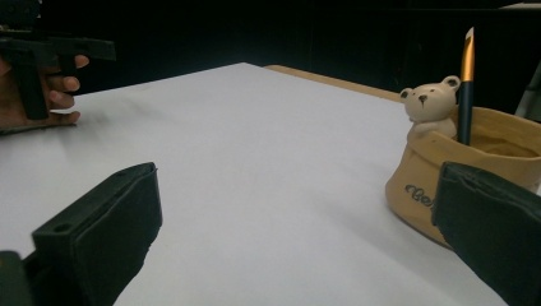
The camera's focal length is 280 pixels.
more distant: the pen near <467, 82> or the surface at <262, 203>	The surface at <262, 203>.
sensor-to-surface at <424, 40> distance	1427 mm.
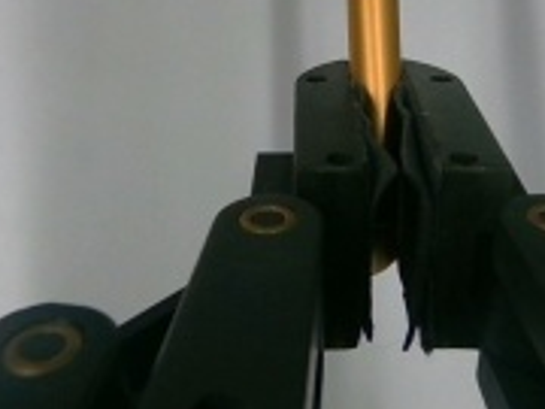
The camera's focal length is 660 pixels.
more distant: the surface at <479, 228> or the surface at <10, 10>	The surface at <10, 10>.
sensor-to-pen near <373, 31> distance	100 mm.
